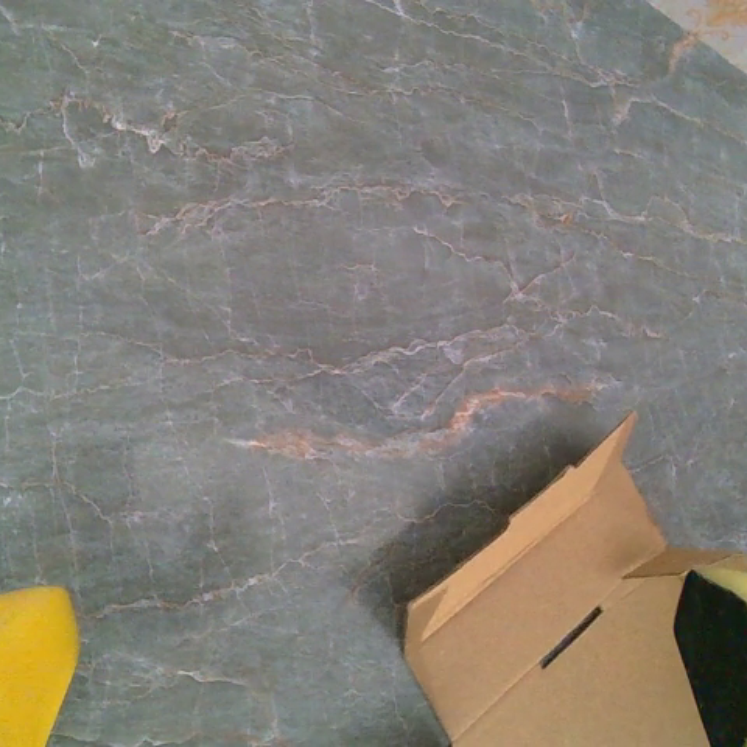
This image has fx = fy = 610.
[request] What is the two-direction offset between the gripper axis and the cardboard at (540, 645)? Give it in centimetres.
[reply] right: 7.1 cm, then down: 14.4 cm
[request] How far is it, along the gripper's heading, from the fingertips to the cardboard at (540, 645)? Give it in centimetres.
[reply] 11.5 cm
